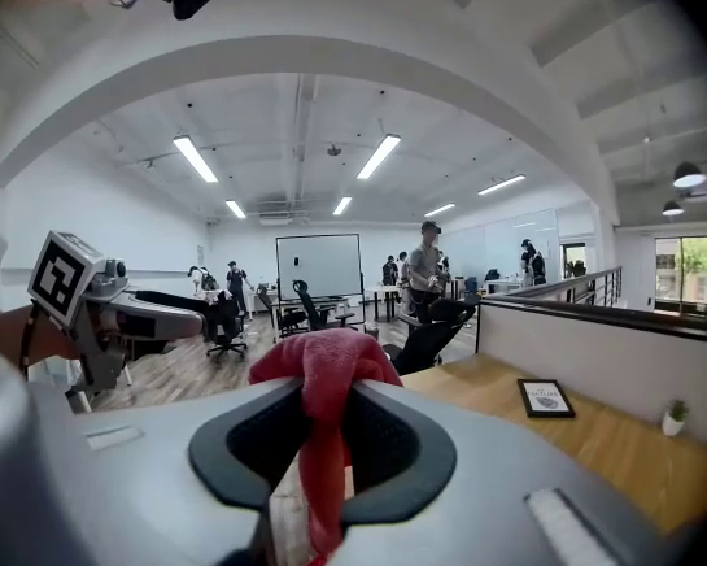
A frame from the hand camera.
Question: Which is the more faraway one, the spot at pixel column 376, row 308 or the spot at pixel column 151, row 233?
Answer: spot at pixel column 376, row 308

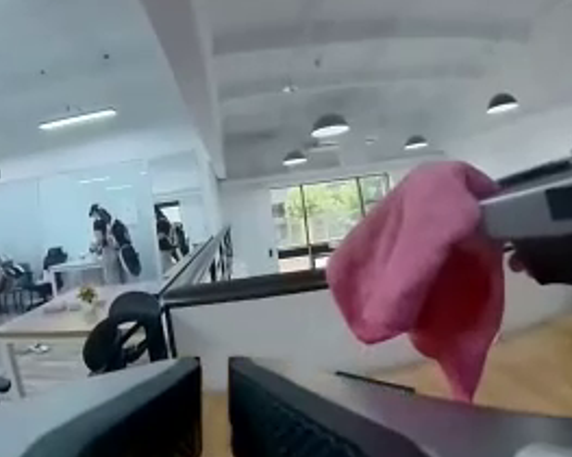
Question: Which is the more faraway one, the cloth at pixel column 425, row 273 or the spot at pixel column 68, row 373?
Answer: spot at pixel column 68, row 373

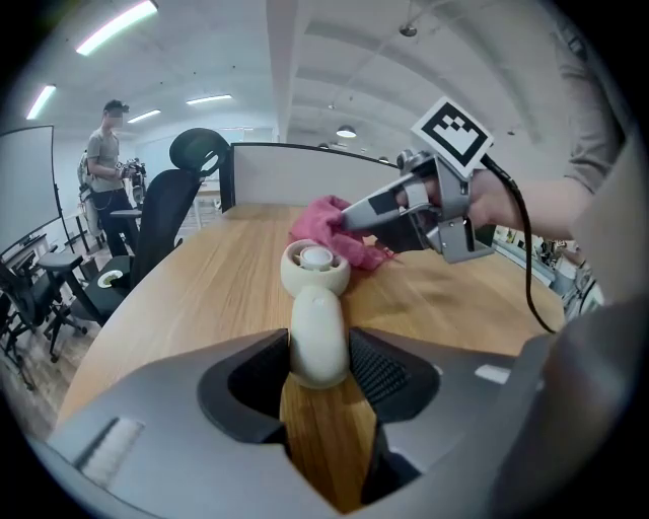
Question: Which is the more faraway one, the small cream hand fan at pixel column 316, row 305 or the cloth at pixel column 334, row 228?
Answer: cloth

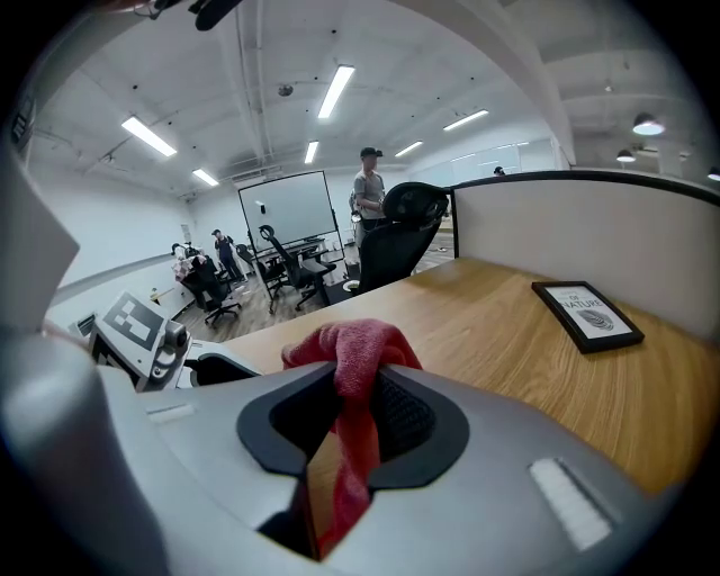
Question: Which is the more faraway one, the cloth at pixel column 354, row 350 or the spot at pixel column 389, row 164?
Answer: spot at pixel column 389, row 164

